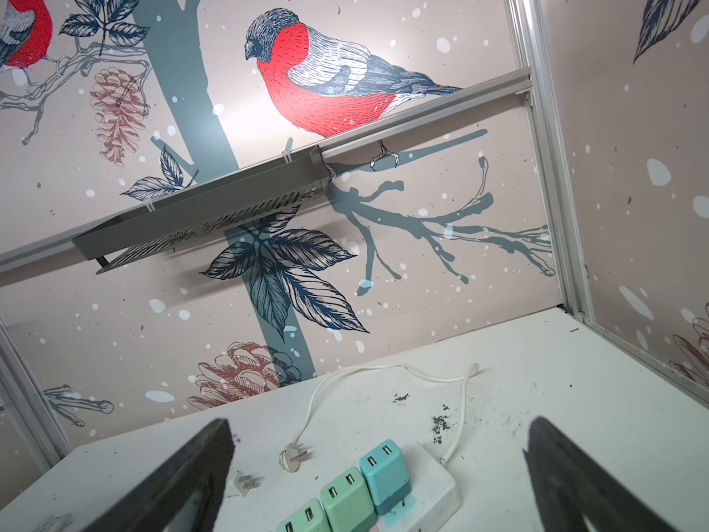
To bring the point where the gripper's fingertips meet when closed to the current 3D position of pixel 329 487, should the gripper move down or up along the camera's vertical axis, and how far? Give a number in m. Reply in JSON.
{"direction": "down", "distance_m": 0.148}

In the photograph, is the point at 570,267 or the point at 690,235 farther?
the point at 570,267

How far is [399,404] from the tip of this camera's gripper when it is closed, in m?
0.419

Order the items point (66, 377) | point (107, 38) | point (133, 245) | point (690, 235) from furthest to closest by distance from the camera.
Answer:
point (66, 377)
point (107, 38)
point (133, 245)
point (690, 235)

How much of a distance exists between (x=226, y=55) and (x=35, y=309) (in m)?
0.659

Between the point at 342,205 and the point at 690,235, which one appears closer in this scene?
the point at 690,235

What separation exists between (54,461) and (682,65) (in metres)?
1.273

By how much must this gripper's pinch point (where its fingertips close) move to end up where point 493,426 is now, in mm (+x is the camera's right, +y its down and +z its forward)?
(173, 144, 278)

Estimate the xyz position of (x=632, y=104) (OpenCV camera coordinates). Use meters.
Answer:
(0.335, -0.182, 0.328)

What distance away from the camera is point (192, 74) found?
1.965 ft

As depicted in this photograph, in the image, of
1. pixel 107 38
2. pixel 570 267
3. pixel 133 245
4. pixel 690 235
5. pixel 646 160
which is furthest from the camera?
pixel 107 38

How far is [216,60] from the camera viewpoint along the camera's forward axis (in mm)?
589

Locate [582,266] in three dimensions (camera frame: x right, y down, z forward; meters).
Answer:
(0.443, 0.000, 0.544)

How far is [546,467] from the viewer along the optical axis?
0.080 meters

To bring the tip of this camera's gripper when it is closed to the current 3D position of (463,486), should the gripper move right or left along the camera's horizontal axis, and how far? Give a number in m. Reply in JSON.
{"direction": "right", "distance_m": 0.113}

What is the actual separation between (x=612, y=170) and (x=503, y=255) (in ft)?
0.773

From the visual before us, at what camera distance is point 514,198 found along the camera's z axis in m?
0.569

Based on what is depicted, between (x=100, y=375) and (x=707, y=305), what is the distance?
1089 millimetres

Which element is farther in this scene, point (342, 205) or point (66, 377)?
point (66, 377)

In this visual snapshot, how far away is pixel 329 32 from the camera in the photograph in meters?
0.554

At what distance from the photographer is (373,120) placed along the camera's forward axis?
574mm

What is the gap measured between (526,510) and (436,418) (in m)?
0.153

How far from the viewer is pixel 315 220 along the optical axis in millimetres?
630

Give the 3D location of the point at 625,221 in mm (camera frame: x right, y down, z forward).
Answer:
(391, -61, 396)

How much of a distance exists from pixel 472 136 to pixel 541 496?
1.919 ft

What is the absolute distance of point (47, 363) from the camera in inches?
29.16

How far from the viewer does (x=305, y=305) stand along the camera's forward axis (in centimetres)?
66.6
